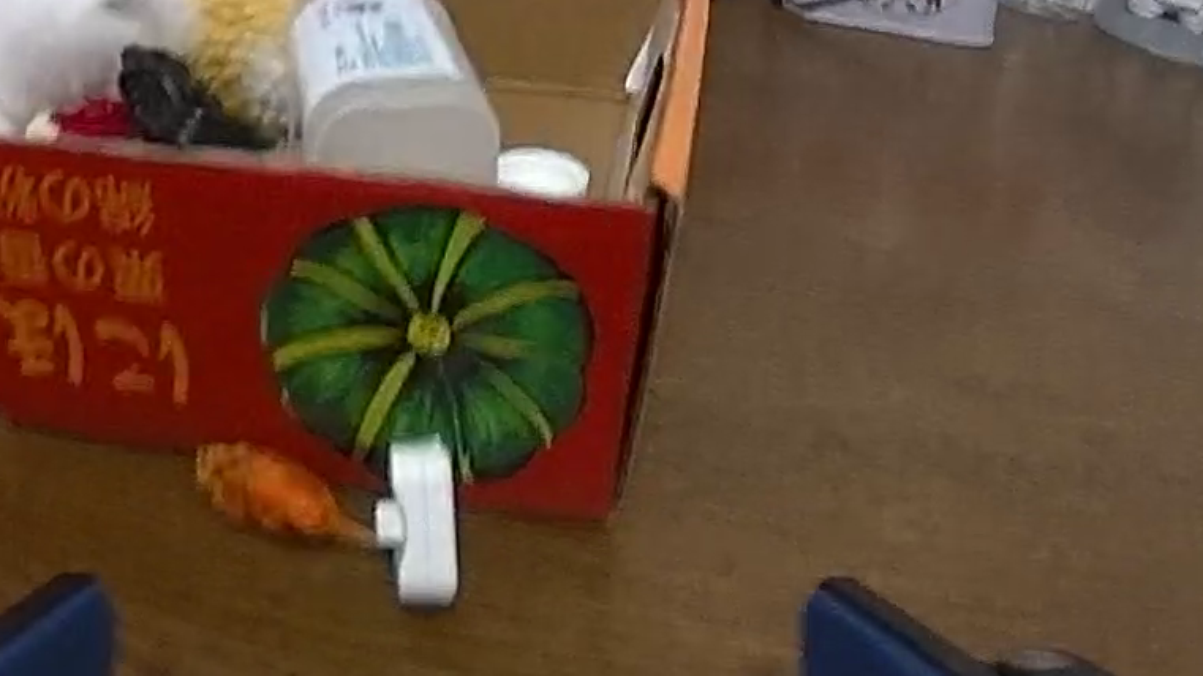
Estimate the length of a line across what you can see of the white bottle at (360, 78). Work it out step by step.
True size ≈ 4.0 cm
Edge pixels: (295, 77), (482, 82)
Apparent size = sqrt((482 - 295)^2 + (82 - 77)^2) = 187 px
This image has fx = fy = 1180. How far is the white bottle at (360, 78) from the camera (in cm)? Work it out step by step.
Depth = focal length * true size / apparent size = 1180 * 4.0 / 187 = 25.2 cm
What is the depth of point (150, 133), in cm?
26.5
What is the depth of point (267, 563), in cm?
21.1
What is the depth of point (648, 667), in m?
0.194
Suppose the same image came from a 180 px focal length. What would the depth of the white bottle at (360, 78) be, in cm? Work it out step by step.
Depth = focal length * true size / apparent size = 180 * 4.0 / 187 = 3.9 cm
